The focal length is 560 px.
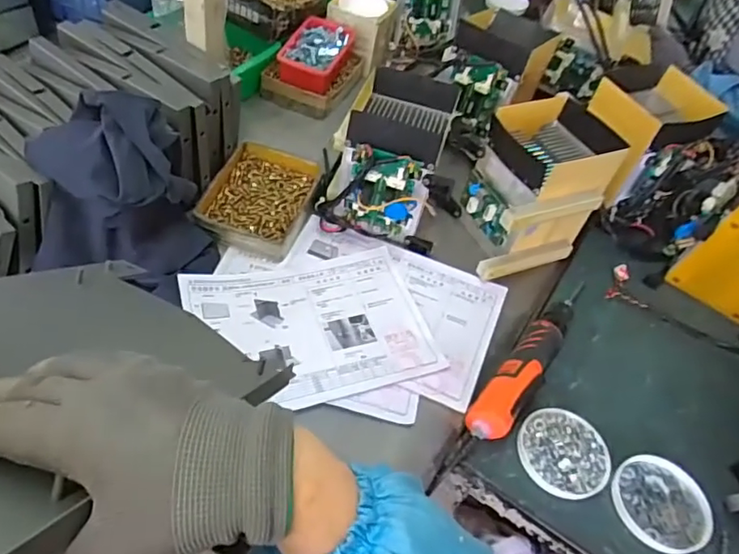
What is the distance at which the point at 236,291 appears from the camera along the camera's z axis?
2.376 ft

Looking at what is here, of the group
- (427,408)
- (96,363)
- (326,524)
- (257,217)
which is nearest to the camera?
(326,524)

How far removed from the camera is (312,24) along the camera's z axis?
1069mm

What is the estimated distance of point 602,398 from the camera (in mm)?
762

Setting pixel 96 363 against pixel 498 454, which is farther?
pixel 498 454

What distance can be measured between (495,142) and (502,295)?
8.27 inches

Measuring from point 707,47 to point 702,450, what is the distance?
1.086 m

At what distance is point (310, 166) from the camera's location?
87.4 centimetres

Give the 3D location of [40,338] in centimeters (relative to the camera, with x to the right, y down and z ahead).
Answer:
(-28.5, 5.3, 46.0)

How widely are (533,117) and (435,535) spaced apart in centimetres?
70.9

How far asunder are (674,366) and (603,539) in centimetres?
29.8

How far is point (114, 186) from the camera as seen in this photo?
58.2cm

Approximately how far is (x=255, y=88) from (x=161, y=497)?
0.917 meters

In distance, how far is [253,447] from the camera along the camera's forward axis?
0.792 feet

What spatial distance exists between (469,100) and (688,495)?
63.1 centimetres

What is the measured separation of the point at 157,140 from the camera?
62.5 cm

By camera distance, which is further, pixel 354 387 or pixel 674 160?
pixel 674 160

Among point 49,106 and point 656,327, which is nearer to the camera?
point 49,106

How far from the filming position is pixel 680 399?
2.588ft

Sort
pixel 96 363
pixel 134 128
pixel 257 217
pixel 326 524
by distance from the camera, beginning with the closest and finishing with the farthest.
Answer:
pixel 326 524 < pixel 96 363 < pixel 134 128 < pixel 257 217

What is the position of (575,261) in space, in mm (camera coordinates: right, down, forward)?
(309, -24, 885)

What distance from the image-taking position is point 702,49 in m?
1.425

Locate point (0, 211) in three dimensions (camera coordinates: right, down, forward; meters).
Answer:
(-0.403, -0.072, 0.575)
